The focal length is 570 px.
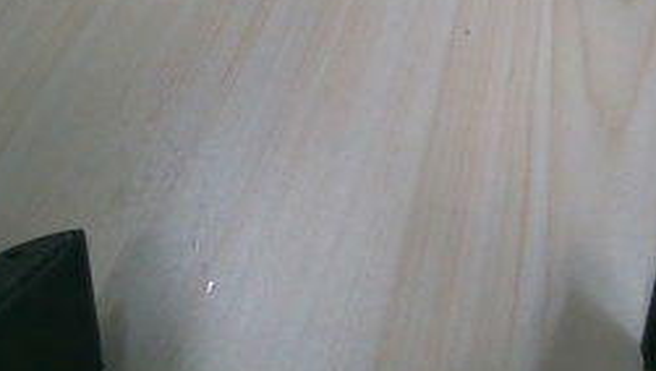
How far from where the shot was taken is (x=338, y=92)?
124 mm

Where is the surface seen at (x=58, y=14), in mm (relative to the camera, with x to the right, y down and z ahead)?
(-63, -40, 132)

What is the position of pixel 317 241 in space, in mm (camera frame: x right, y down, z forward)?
(-2, 11, 106)

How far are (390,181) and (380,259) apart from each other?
0.67 inches

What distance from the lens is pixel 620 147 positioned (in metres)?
0.12

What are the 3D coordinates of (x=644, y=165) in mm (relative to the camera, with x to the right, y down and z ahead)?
(64, -4, 117)

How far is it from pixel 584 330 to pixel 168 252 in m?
0.08

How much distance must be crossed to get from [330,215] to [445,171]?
25 mm

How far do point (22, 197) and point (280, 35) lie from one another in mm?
65

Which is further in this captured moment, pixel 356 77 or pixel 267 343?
pixel 356 77

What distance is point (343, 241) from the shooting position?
4.18 inches

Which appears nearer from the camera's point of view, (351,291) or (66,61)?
(351,291)

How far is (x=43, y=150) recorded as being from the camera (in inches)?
4.48

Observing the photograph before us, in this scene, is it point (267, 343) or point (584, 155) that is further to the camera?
point (584, 155)

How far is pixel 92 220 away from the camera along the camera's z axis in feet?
0.35

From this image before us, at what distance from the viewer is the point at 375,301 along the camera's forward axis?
0.10 m

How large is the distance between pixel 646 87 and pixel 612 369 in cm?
6.5

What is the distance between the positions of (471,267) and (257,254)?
4.0 centimetres

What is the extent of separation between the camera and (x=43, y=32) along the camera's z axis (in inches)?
5.10

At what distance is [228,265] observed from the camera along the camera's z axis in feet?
0.34

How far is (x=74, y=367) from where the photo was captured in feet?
0.25
